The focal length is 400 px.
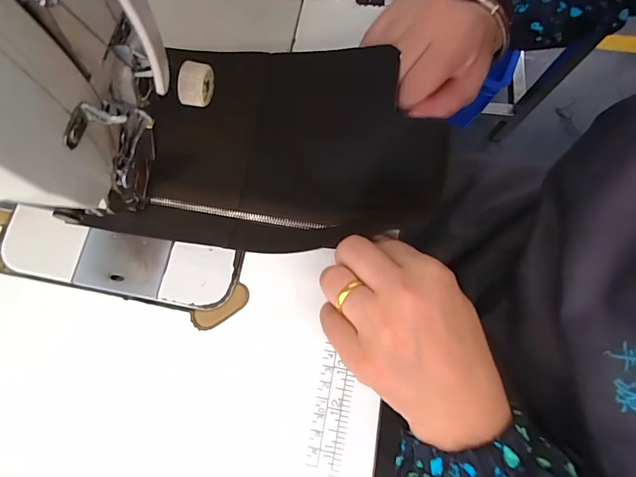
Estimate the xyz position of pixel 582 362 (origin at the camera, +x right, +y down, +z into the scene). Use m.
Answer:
(0.170, 0.079, 0.279)

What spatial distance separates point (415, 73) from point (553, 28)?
0.134 metres

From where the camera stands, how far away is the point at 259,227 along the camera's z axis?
29.9 centimetres

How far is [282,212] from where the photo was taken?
0.998 feet

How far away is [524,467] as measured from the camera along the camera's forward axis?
0.726ft

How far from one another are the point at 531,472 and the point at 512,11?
0.303m

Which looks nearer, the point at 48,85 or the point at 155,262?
the point at 48,85

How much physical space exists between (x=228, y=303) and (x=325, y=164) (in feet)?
0.415

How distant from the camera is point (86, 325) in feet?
1.072

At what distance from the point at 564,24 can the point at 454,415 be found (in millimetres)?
297

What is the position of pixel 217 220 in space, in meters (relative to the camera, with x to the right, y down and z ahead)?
(-0.077, -0.014, 0.299)

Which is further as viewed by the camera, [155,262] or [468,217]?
[468,217]

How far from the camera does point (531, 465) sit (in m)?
0.223

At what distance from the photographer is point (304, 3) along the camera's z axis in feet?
1.156

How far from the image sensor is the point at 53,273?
0.285m

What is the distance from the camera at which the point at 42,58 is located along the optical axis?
0.409 feet

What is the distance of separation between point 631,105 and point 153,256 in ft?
1.124

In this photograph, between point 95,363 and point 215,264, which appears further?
point 95,363

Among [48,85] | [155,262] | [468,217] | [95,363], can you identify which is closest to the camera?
[48,85]

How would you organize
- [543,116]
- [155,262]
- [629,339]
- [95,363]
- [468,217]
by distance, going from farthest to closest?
[543,116] > [468,217] > [95,363] > [155,262] > [629,339]

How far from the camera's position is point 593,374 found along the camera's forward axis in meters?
0.269

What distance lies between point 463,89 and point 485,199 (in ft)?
0.705

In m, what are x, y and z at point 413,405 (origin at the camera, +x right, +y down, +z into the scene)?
(0.051, 0.090, 0.230)
